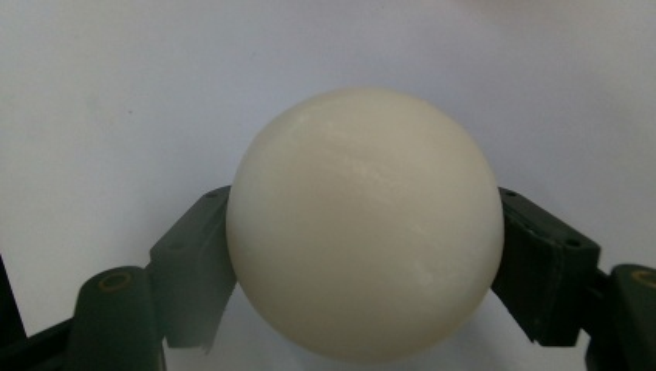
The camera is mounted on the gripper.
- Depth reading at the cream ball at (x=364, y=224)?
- 6.7cm
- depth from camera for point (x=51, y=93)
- 16.4cm
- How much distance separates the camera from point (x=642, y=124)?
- 13.5cm
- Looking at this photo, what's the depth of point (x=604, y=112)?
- 13.7cm
